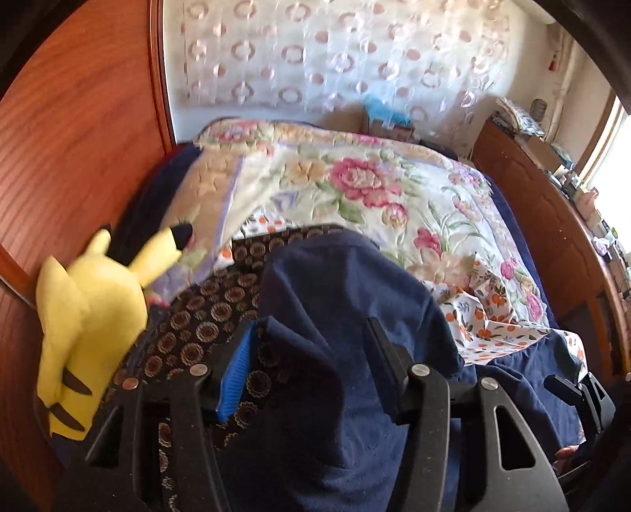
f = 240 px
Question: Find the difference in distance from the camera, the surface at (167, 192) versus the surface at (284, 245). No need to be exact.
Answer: 346mm.

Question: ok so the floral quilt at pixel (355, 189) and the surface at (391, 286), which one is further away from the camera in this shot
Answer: The floral quilt at pixel (355, 189).

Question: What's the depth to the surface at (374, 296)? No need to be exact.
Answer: 149mm.

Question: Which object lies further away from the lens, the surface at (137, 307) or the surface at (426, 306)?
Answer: The surface at (137, 307).

